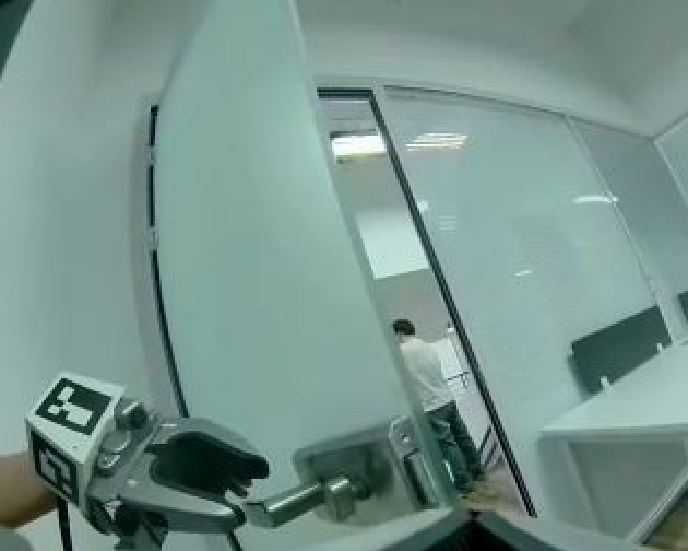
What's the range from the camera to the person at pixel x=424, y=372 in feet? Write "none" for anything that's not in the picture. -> about 8.8 ft
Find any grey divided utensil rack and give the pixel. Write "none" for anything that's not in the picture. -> none
